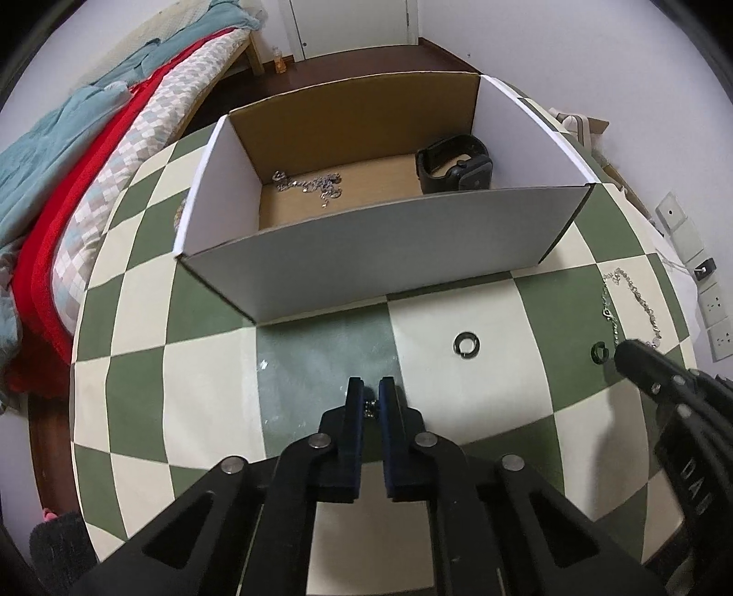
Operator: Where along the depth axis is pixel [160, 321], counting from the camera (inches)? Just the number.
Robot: 6.3
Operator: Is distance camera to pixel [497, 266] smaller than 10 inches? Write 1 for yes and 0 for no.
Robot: 1
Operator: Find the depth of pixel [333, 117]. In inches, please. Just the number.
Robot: 6.0
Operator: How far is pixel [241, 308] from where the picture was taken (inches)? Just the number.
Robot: 5.2
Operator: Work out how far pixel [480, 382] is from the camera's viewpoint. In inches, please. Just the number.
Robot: 5.1
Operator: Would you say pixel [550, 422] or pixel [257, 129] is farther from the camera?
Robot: pixel [257, 129]
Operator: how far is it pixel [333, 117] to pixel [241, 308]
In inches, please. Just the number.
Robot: 5.3
